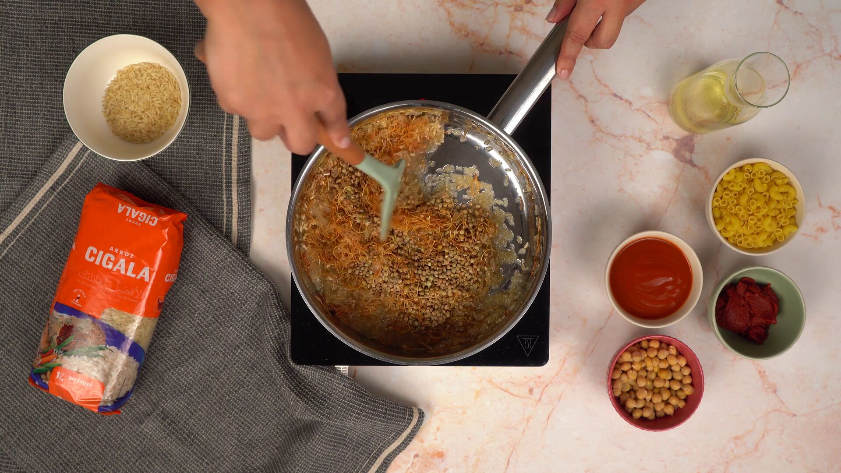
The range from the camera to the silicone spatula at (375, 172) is 21.5 in.
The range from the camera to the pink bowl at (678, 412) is 26.0 in.
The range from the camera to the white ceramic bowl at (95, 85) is 26.0 in.
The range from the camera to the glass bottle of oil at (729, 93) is 25.0 in.
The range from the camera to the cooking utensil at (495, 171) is 26.1 in.
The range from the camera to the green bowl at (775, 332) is 25.9 in.
